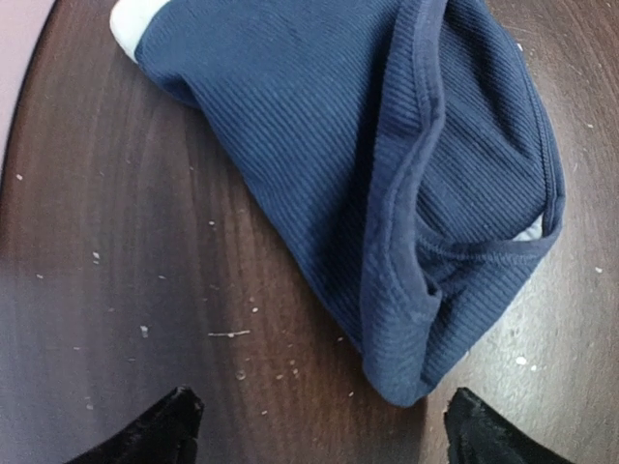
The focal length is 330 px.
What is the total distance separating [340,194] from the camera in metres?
0.106

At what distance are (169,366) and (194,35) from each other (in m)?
0.146

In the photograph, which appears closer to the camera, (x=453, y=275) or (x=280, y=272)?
(x=453, y=275)

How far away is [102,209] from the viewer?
0.141 meters

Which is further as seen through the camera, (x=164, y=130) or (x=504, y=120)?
(x=164, y=130)

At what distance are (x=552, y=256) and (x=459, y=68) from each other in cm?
8.4

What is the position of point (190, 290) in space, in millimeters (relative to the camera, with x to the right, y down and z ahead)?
(-54, 20, 128)

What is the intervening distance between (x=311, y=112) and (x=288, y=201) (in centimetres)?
3.1

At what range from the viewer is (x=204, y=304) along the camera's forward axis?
0.127m

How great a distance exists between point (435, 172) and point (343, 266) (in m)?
0.046

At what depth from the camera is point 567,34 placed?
0.360 feet

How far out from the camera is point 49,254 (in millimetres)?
146

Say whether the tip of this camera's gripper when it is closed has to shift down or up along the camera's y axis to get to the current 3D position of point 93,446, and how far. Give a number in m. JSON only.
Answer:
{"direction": "down", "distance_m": 0.066}

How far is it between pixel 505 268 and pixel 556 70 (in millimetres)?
106

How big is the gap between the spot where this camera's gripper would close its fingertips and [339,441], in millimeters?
34

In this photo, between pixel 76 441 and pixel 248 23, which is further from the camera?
pixel 76 441

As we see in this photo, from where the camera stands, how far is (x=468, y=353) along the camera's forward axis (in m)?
0.109

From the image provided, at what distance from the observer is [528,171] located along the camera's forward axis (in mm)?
101

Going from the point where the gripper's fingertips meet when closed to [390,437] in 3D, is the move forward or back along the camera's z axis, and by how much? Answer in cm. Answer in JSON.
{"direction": "forward", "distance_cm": 1.7}

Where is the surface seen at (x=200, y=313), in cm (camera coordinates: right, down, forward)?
(-4.9, 3.0, 12.7)

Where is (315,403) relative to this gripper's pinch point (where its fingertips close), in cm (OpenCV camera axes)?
(-0.2, 1.0, 2.3)

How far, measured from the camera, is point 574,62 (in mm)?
109

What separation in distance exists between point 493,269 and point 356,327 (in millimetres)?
50

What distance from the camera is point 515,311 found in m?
0.107

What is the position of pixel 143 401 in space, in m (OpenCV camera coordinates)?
(-0.084, 0.077, 0.129)
